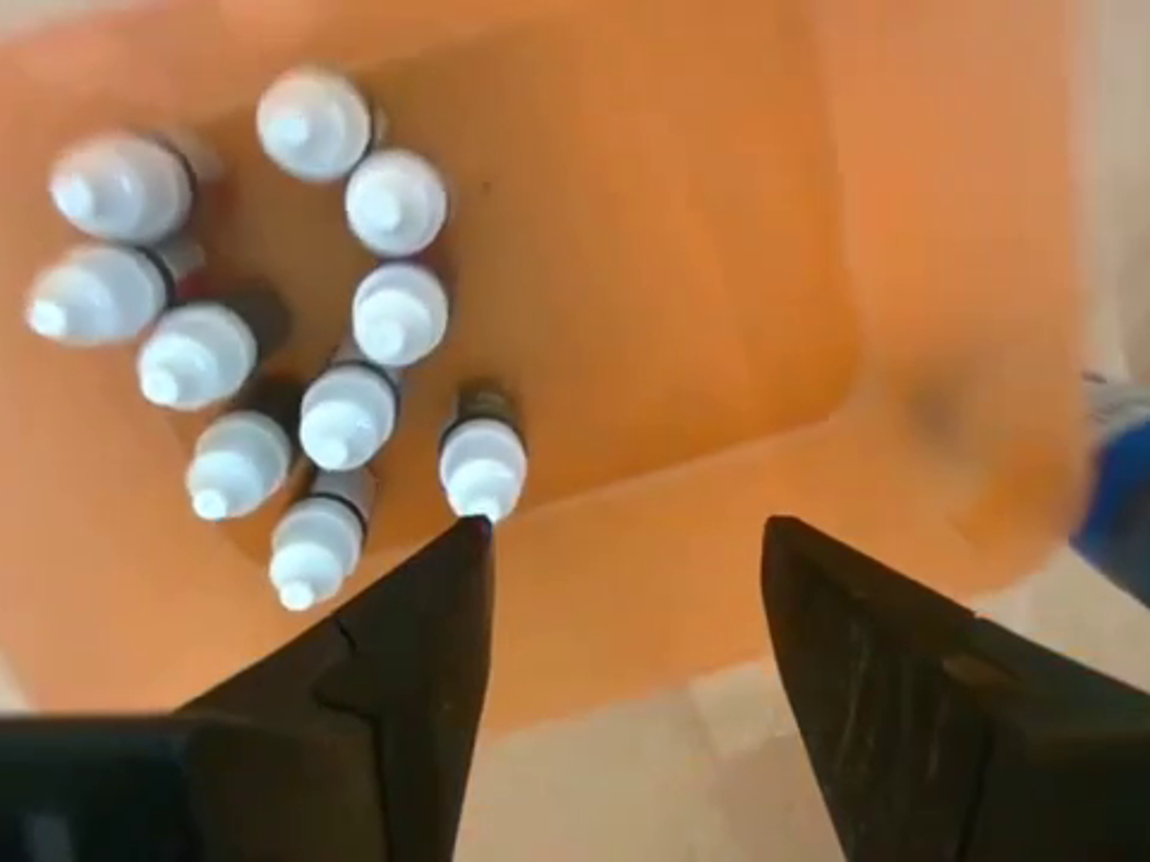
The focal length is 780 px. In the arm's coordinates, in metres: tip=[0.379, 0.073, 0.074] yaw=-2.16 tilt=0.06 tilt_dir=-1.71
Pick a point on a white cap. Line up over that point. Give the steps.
White cap: pixel (396, 195)
Where the gripper would land: (595, 394)
Error right in the image ≈ -0.037 m
Error up in the image ≈ 0.048 m
Image right, in the arm's axes = (cos(yaw), sin(yaw)) = (cos(-2.16), sin(-2.16)) = (-0.556, -0.831)
Image up, in the arm's axes = (-sin(yaw), cos(yaw)) = (0.831, -0.556)
Move = error right * image right + error up * image up = -0.037 * (-0.556, -0.831) + 0.048 * (0.831, -0.556) = (0.060, 0.004) m
Goal = tip + move = (0.379, 0.073) + (0.060, 0.004) = (0.439, 0.077) m
Length of the move = sqrt(0.060^2 + 0.004^2) = 0.060 m
Lined up before the move (within 0.02 m)? 0.060 >= 0.02, so no
